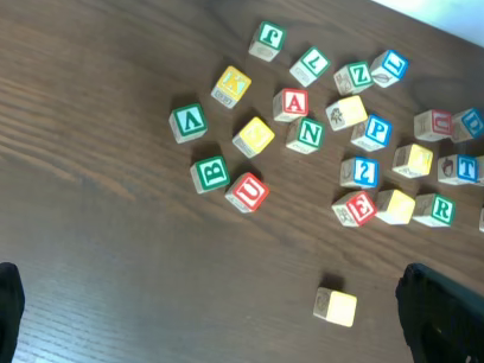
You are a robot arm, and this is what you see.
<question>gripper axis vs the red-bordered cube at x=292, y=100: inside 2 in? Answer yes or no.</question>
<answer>No</answer>
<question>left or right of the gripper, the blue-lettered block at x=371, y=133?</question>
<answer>right</answer>
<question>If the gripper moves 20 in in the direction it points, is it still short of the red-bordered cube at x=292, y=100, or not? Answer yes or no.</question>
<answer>No</answer>
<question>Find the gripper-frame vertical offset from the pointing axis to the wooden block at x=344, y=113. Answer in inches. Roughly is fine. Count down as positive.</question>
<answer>3</answer>
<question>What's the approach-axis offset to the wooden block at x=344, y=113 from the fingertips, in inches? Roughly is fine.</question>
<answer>14</answer>
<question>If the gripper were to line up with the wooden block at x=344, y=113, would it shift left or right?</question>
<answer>right</answer>
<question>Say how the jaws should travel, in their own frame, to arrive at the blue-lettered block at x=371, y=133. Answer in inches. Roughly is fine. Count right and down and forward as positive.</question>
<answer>[8, 4, 13]</answer>
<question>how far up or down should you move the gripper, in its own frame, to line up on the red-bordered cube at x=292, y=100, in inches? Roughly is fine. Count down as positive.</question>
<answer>3</answer>
